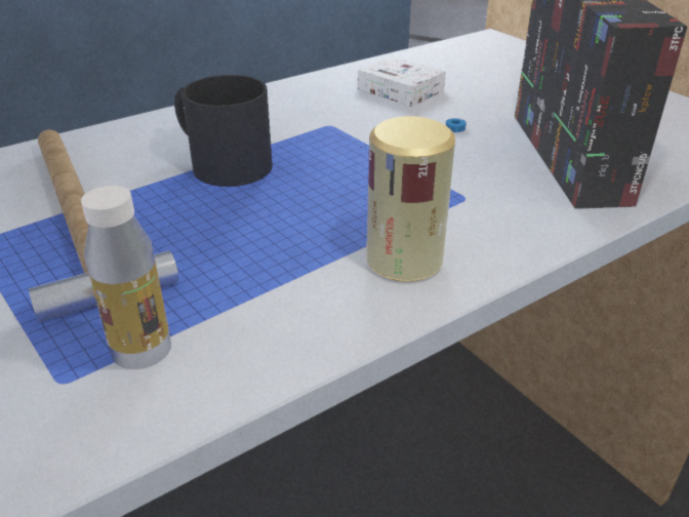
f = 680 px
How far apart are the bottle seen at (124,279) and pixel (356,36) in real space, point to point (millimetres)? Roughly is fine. 945
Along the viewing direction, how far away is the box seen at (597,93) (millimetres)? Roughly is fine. 601
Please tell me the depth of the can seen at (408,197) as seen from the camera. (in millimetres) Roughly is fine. 516
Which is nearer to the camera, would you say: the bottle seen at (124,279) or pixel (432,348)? bottle seen at (124,279)
